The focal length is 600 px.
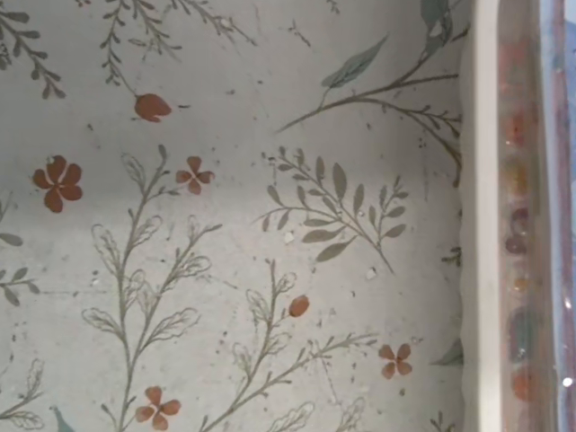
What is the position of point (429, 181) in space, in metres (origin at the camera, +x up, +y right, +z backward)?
(0.011, 0.050, -0.209)

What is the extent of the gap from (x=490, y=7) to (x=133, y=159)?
0.413 feet

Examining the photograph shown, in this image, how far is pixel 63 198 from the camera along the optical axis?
0.21 metres

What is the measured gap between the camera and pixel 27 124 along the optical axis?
215mm

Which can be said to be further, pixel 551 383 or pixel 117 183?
pixel 117 183

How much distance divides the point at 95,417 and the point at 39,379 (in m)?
0.02

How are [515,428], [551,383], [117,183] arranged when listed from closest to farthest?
[551,383]
[515,428]
[117,183]

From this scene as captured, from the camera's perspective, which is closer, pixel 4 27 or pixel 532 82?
pixel 532 82

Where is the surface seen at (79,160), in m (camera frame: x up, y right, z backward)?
(0.018, -0.069, -0.214)

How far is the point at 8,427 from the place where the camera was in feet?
0.70

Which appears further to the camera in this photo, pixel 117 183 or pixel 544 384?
pixel 117 183

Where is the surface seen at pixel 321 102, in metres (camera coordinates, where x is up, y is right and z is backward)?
(0.037, 0.013, -0.211)

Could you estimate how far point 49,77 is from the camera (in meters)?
0.21

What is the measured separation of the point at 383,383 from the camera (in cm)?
20.9

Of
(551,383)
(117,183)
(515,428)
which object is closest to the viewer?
(551,383)

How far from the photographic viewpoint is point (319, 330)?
0.690 feet

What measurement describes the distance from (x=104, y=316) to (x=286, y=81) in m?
0.10

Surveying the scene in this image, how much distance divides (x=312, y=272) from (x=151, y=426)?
7.3cm

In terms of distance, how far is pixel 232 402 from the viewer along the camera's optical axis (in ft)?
0.69

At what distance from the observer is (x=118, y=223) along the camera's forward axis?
0.21 metres

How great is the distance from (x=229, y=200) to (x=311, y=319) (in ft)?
0.16

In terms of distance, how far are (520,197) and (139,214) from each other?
0.13m

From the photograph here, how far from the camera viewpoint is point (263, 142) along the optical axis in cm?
21.1
